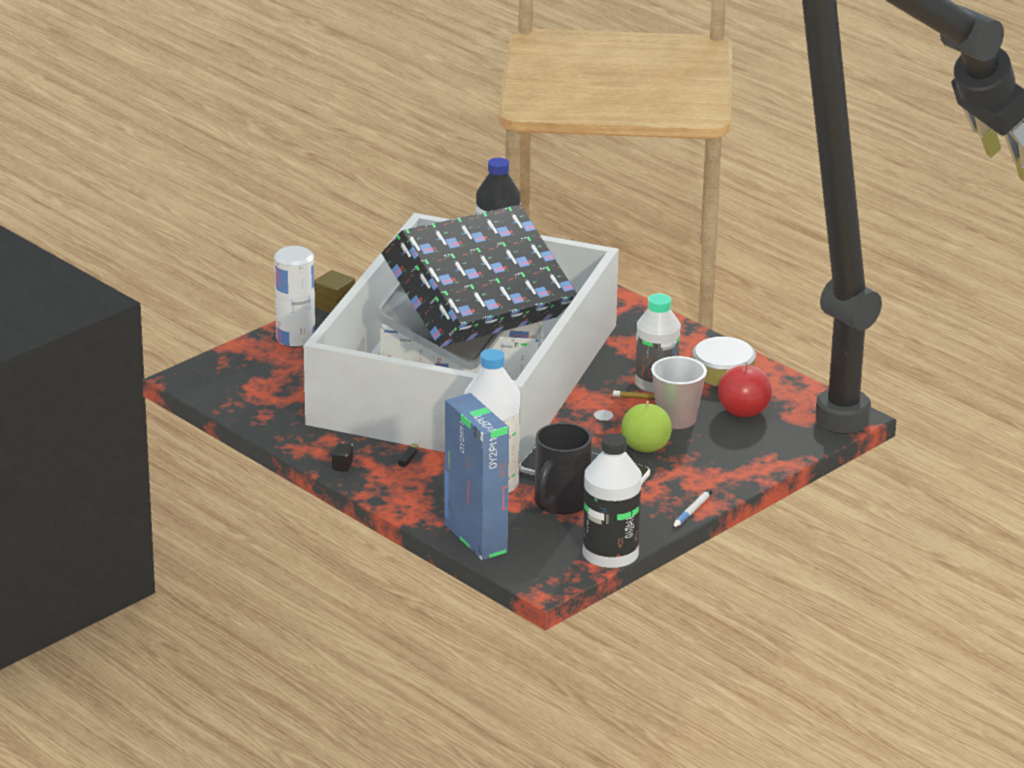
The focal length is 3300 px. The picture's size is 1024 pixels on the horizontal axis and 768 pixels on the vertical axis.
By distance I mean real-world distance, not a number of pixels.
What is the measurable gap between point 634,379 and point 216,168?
274.0cm

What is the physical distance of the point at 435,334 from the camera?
14.132ft

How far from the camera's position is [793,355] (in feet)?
20.939

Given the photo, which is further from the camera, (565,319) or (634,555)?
(565,319)

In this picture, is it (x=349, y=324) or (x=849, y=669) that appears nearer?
(x=349, y=324)

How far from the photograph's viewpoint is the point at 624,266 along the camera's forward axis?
6687mm

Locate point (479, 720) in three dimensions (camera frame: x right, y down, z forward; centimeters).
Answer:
(-5.3, 54.4, 534.3)

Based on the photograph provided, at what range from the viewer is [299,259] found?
4463 millimetres

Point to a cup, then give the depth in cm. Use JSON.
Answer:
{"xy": [679, 388], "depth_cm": 431.0}

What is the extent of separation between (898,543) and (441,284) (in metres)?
1.749

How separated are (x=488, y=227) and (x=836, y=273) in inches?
19.17

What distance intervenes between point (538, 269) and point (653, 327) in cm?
17.5

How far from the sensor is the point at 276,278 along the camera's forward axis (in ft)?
14.708

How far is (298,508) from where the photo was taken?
5887 millimetres

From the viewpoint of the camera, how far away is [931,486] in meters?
5.976

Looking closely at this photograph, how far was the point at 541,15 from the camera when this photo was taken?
7755 millimetres

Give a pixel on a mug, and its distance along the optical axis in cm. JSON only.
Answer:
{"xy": [561, 467], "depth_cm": 413.2}

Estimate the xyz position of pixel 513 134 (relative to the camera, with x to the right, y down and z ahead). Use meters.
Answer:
(0.003, -0.471, 6.241)

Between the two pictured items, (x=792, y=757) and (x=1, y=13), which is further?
(x=1, y=13)
